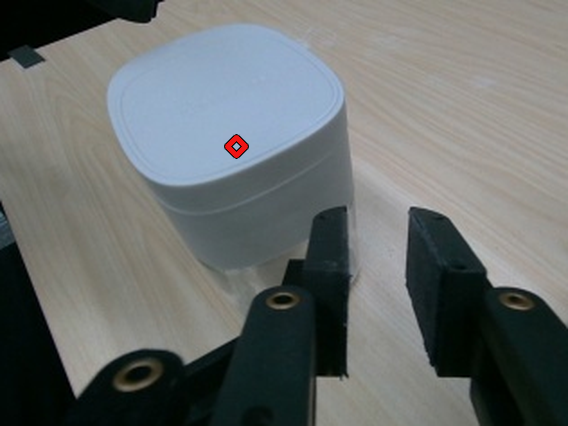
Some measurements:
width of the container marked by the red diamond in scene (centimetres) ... 6.9
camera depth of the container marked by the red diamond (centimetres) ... 11.7
